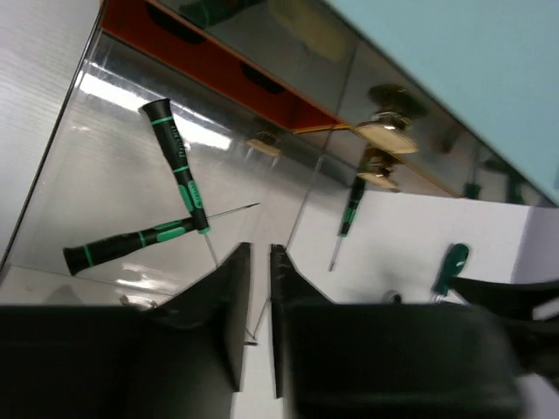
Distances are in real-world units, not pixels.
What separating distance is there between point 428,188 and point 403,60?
0.20 m

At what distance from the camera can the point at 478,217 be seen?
639 mm

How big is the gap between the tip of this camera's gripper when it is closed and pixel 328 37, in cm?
10.1

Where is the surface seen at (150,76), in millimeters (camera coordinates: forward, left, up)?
(309, 111, 124)

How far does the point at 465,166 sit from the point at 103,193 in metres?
0.30

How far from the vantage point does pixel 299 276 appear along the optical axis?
10.4 cm

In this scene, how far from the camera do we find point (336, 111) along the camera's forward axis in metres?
0.23

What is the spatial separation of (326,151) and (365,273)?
240 millimetres

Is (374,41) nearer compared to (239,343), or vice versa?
(239,343)

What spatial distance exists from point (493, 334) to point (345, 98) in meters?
0.19

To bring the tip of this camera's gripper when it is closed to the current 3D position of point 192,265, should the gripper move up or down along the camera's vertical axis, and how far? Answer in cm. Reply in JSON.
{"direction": "down", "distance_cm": 3.9}

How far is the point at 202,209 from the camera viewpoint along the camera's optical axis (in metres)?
0.25

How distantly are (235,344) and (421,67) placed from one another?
0.15 meters

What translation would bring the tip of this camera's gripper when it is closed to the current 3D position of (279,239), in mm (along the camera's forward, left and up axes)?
(261, -13, -15)

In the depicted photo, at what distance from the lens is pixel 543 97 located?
0.749 ft

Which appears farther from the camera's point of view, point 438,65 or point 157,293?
point 157,293

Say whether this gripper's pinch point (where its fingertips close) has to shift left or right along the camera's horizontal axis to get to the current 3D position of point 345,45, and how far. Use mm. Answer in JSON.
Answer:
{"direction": "right", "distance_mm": 39}

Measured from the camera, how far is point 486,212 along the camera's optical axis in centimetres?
65.2

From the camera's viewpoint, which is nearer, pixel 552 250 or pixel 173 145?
pixel 173 145

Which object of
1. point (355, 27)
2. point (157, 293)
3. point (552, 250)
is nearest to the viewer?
point (355, 27)

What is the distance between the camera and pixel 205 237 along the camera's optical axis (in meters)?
0.36

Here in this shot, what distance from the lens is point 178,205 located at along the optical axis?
34.3 centimetres

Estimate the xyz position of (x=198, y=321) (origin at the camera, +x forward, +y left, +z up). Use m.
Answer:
(0.066, 0.014, -0.021)

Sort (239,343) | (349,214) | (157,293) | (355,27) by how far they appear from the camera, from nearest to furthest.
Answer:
1. (239,343)
2. (355,27)
3. (157,293)
4. (349,214)

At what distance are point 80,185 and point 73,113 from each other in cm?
6.1

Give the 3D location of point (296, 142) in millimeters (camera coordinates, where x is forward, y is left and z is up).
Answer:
(352, -24, 72)

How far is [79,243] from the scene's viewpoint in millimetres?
301
